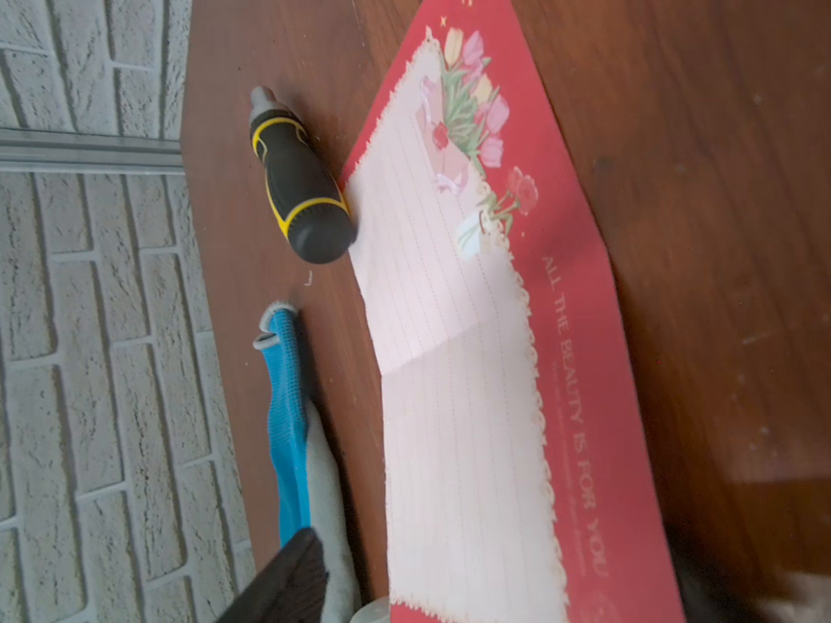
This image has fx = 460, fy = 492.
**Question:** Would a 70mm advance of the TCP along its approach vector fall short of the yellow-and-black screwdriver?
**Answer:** yep

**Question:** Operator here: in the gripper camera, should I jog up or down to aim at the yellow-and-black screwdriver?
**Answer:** up

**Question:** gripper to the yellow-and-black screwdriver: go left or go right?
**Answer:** left

